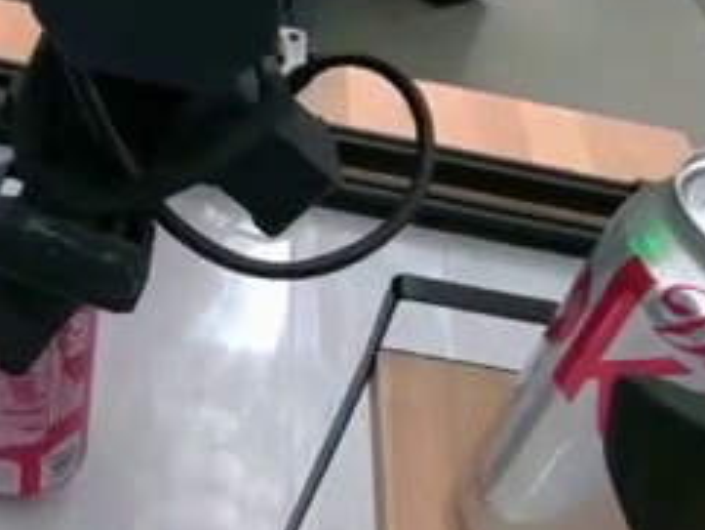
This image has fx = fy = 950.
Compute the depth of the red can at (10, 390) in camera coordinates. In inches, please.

approximately 13.5 in

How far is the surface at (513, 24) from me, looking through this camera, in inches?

approximately 117.4 in

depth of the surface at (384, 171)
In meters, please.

approximately 0.693 m

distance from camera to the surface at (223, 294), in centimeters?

approximately 55.4 cm

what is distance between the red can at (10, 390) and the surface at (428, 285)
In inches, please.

approximately 6.3 in

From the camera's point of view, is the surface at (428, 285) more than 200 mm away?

yep

